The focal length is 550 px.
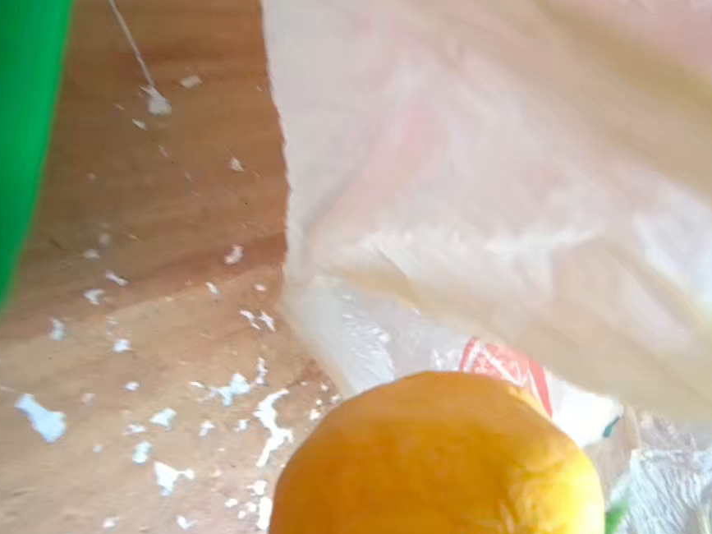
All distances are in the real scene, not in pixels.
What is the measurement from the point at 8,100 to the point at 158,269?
114mm

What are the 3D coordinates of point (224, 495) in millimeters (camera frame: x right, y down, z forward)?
(-59, 100, 266)

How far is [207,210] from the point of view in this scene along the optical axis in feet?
0.933

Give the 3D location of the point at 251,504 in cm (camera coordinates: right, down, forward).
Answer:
(-4.7, 10.7, 27.1)

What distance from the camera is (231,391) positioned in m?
0.276

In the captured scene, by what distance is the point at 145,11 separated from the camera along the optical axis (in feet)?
0.933

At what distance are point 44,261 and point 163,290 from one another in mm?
46

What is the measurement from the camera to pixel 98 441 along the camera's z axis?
244 millimetres

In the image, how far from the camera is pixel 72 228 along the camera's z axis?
0.253 meters

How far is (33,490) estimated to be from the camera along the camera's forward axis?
230 millimetres

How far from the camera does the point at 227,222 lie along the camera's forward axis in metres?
0.288

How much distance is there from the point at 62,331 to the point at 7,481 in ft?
0.180

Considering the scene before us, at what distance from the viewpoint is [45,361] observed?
0.785 feet

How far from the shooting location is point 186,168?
282 mm

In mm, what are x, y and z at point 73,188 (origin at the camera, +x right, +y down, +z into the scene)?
(-117, -31, 255)
